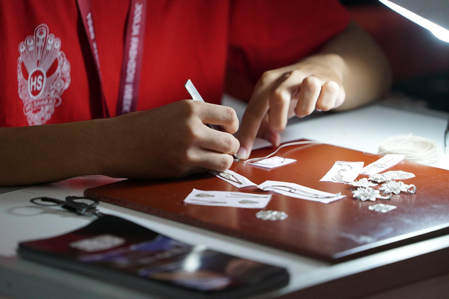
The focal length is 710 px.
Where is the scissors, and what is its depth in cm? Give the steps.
Position in the image: (71, 204)
Edge pixels: (30, 199), (102, 214)
Apparent size = sqrt((102 - 30)^2 + (214 - 199)^2) = 74 px
Physical size ≈ 7.6 cm
Depth = focal length * physical size / apparent size = 710 * 7.6 / 74 = 72.9 cm
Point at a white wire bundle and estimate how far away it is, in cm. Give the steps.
Position in the image: (411, 148)
Edge pixels: (380, 142), (438, 153)
Apparent size = sqrt((438 - 380)^2 + (153 - 142)^2) = 59 px
Physical size ≈ 7.6 cm
Depth = focal length * physical size / apparent size = 710 * 7.6 / 59 = 91.5 cm
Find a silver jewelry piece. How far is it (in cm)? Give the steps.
Position in the image: (301, 191)
Edge pixels: (265, 187), (341, 194)
Apparent size = sqrt((341 - 265)^2 + (194 - 187)^2) = 76 px
Physical size ≈ 8.2 cm
Depth = focal length * physical size / apparent size = 710 * 8.2 / 76 = 76.6 cm
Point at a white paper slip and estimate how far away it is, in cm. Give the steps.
Position in the image: (227, 199)
Edge pixels: (186, 198), (268, 200)
Apparent size = sqrt((268 - 186)^2 + (200 - 198)^2) = 82 px
Physical size ≈ 8.5 cm
Depth = focal length * physical size / apparent size = 710 * 8.5 / 82 = 73.6 cm
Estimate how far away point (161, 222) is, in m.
0.709
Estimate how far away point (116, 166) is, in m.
0.819
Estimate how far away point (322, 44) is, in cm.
126.0
